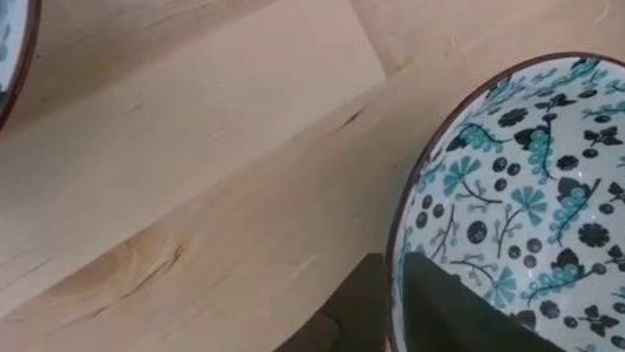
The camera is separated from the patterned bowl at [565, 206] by 6.5 in.
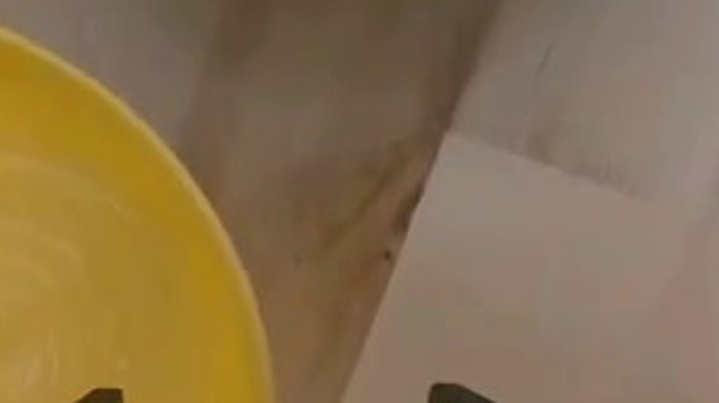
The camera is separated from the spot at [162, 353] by 5.5 in.
